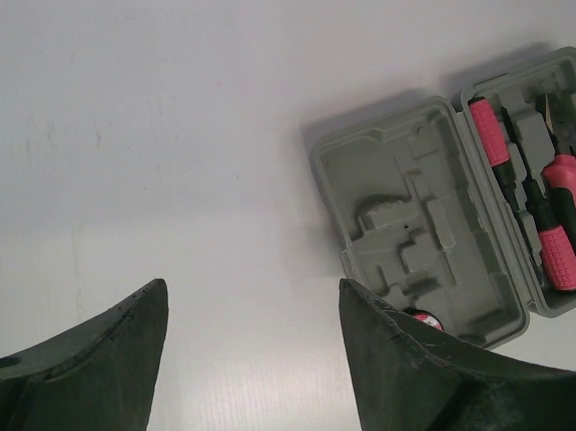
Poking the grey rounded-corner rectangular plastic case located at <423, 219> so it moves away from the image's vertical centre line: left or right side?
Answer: left
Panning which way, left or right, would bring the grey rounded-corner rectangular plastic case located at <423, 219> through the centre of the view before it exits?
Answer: right
